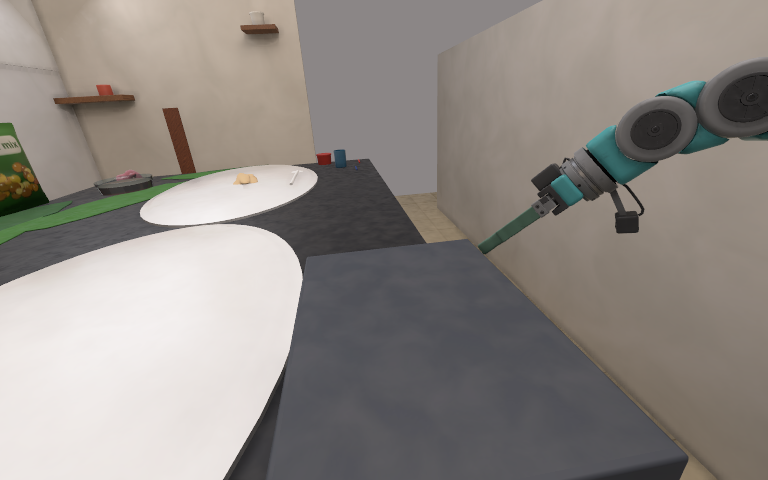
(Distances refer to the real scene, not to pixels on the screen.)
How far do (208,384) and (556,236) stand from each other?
5.598 feet

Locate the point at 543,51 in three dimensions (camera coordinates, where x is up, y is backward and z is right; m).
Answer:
(0.958, -1.636, 0.811)

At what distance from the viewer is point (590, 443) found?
0.207 meters

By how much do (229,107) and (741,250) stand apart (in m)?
3.123

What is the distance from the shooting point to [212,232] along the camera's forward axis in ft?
3.551

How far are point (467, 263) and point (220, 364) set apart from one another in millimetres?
411

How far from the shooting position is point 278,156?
289.0cm

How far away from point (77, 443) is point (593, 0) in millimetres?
1949

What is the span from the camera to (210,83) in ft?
8.555

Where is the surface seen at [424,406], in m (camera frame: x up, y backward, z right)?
(-0.124, -0.239, 0.030)

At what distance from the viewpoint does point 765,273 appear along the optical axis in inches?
33.61

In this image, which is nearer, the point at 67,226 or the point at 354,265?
the point at 354,265

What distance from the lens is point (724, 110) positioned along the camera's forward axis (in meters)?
0.318

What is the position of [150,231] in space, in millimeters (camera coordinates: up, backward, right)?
(32, -1219, -885)

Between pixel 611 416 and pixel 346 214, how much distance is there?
43.73 inches

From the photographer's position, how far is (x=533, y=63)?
172.7 centimetres

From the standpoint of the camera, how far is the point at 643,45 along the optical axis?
111.5cm

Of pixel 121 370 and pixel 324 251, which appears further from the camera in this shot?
pixel 324 251

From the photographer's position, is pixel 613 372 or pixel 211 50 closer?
pixel 613 372

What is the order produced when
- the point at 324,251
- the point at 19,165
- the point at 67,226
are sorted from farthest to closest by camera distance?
the point at 19,165, the point at 67,226, the point at 324,251

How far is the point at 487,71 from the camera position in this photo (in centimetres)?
224.2

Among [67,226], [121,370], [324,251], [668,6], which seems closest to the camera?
[121,370]

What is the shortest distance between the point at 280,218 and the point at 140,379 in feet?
2.753
